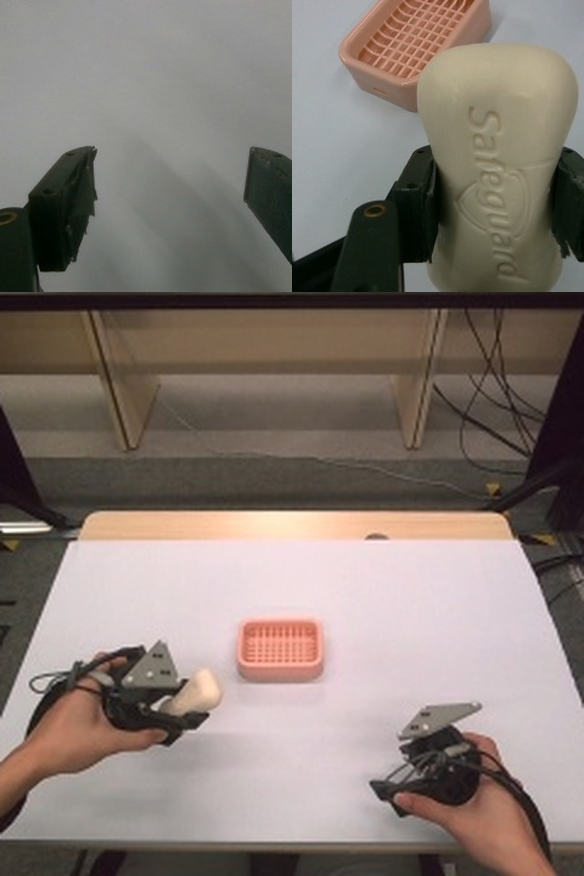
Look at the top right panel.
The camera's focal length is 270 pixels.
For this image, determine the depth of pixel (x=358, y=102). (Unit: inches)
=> 9.2 inches
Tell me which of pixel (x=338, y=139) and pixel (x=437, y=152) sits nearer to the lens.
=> pixel (x=437, y=152)
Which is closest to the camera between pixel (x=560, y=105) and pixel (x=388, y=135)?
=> pixel (x=560, y=105)
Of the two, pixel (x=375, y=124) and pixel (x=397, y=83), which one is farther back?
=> pixel (x=375, y=124)
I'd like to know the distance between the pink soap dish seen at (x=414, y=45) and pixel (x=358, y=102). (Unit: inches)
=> 2.7 inches
